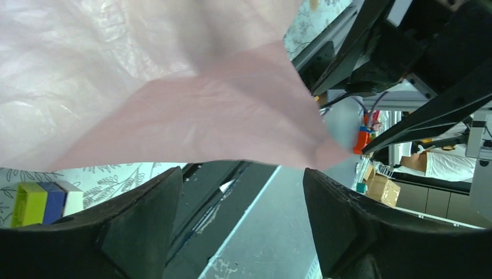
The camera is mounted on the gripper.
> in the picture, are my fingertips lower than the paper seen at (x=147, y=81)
Yes
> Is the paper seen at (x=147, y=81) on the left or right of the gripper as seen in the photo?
Left
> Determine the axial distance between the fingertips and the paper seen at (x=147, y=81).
115 mm
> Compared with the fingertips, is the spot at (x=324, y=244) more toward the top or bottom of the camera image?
Bottom
